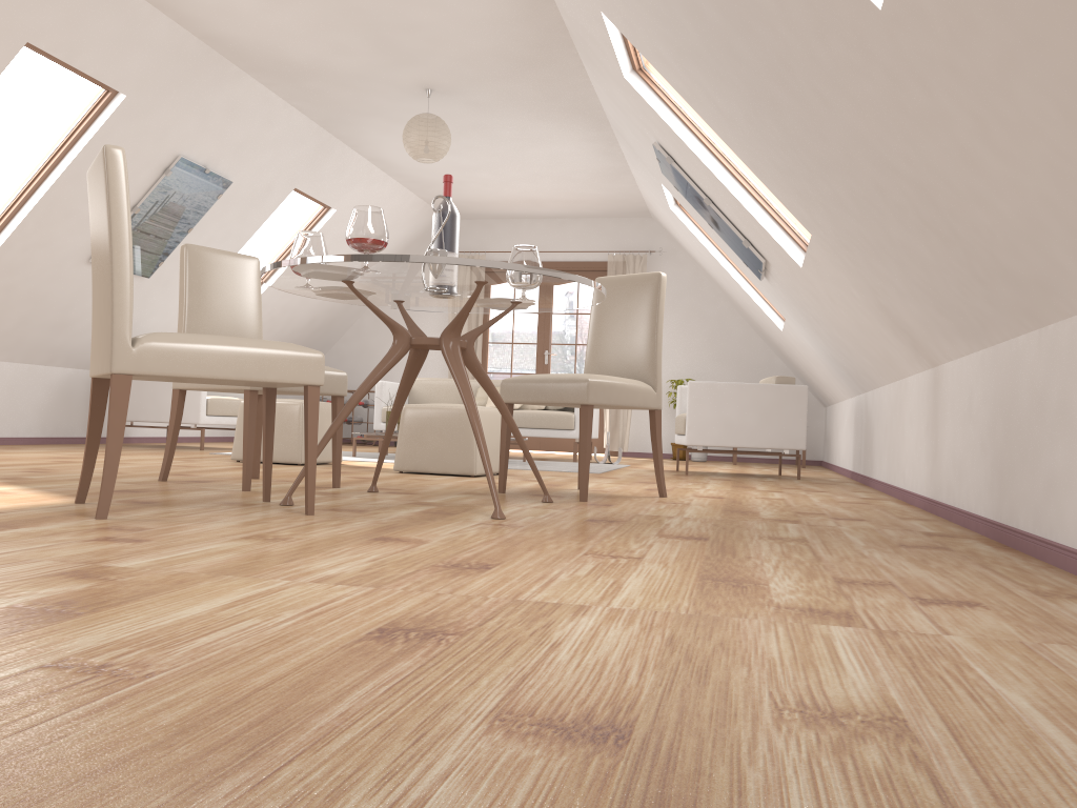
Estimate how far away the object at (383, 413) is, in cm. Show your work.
Edges: (387, 390), (376, 432)
Real size ≈ 33.7 cm
Size in the image = √((387 - 376)² + (432 - 390)²) = 43 px
Focal length ≈ 930 px
Depth = focal length × real size / size in the image = 930 × 33.7 / 43 = 728.9 cm
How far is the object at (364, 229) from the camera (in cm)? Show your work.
Edges: (366, 205), (366, 253)
Real size ≈ 15.3 cm
Size in the image = 253 - 205 = 48 px
Depth = focal length × real size / size in the image = 930 × 15.3 / 48 = 296.4 cm
